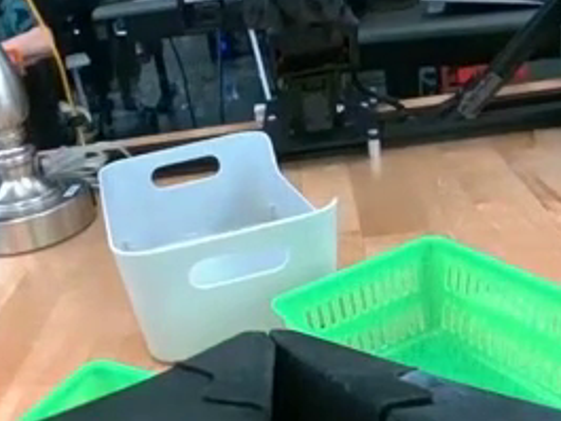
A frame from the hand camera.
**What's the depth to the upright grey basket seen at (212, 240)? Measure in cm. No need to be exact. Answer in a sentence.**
The camera is separated from the upright grey basket seen at (212, 240) by 37cm.

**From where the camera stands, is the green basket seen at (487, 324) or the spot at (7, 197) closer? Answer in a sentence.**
In this photo, of the green basket seen at (487, 324) and the spot at (7, 197), the one closer to the camera is the green basket seen at (487, 324).

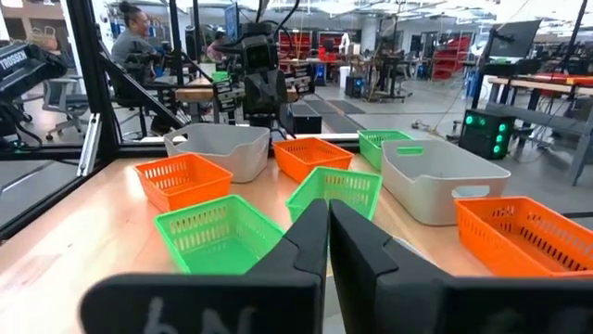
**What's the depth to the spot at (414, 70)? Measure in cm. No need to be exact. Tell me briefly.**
The camera is separated from the spot at (414, 70) by 450cm.

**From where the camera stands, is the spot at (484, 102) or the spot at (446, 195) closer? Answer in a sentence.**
In this photo, of the spot at (484, 102) and the spot at (446, 195), the one closer to the camera is the spot at (446, 195).

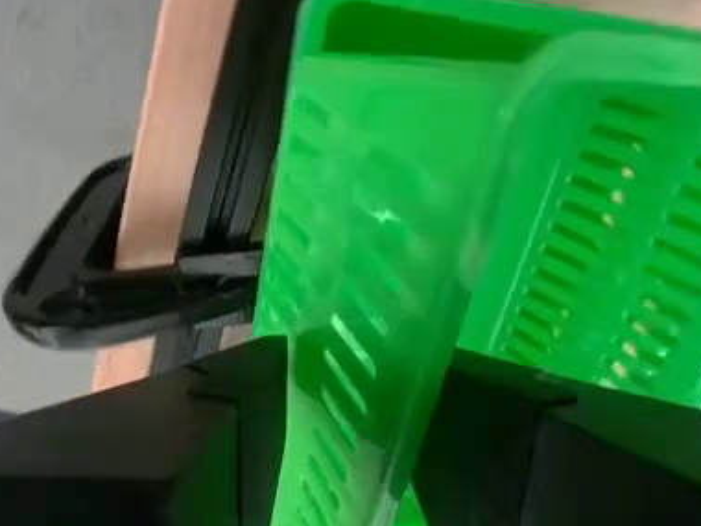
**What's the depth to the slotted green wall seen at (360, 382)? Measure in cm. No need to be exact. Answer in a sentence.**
The camera is separated from the slotted green wall seen at (360, 382) by 9cm.

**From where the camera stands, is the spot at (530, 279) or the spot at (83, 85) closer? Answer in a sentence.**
In this photo, of the spot at (530, 279) and the spot at (83, 85), the one closer to the camera is the spot at (530, 279).

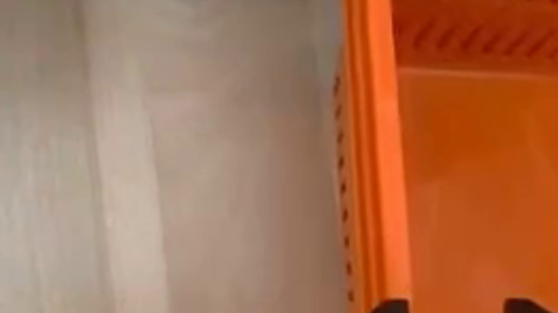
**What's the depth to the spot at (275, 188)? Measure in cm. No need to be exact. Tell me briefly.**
The camera is separated from the spot at (275, 188) by 19cm.

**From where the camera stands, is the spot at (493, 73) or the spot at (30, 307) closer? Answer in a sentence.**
In this photo, of the spot at (493, 73) and the spot at (30, 307), the one closer to the camera is the spot at (30, 307).

